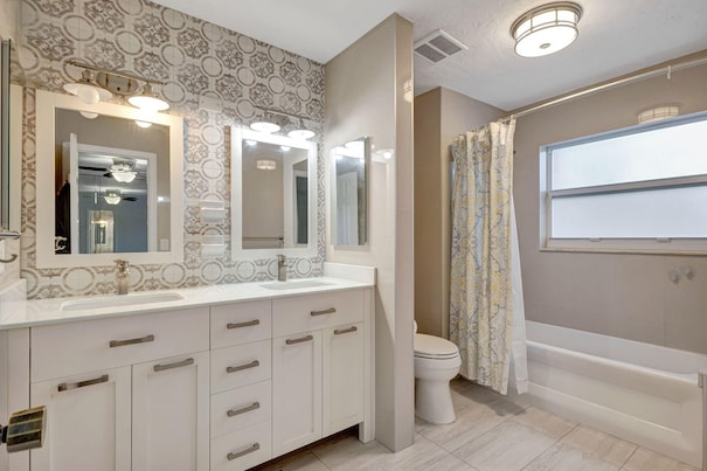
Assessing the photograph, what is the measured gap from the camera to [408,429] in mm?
1992

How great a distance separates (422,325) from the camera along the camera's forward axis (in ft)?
9.99

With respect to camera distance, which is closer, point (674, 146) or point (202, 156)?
point (202, 156)

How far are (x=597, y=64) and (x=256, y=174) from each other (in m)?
2.62

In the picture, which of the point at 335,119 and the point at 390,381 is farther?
the point at 335,119

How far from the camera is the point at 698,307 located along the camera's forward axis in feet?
7.37

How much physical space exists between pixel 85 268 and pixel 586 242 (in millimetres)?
3585

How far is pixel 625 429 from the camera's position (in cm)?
199

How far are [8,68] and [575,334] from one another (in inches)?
155

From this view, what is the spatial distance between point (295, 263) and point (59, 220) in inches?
51.1

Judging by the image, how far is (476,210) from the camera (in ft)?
8.43

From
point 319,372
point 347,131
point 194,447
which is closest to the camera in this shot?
point 194,447

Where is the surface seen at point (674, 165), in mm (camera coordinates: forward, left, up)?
(2460, -2403, 526)

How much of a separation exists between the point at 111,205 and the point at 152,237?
0.26 m

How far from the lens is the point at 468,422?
7.26 ft

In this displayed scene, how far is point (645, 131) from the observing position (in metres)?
2.60

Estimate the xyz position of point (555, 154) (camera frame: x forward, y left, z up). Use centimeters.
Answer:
(312, -191, 76)

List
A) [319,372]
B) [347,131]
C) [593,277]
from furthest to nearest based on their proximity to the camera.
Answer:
[593,277], [347,131], [319,372]

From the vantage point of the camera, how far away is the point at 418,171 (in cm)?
305

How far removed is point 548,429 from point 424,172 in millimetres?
2091

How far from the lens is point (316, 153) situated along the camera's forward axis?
8.11ft

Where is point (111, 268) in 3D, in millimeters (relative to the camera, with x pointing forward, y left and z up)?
(1779, 1276, -172)

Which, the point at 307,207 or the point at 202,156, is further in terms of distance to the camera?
the point at 307,207
